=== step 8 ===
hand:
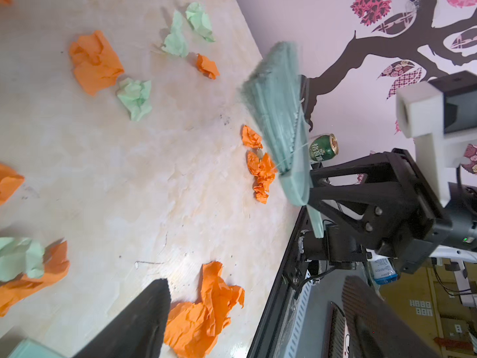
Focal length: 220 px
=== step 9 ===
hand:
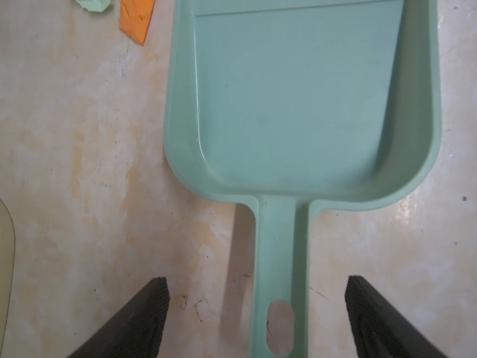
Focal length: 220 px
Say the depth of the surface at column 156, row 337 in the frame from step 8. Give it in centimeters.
9.2 centimeters.
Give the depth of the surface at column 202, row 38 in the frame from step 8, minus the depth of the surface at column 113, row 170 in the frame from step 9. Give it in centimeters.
24.7 centimeters.
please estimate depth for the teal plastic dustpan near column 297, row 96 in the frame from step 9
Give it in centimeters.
13.3 centimeters.
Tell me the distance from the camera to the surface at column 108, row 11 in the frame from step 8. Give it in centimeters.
29.4 centimeters.
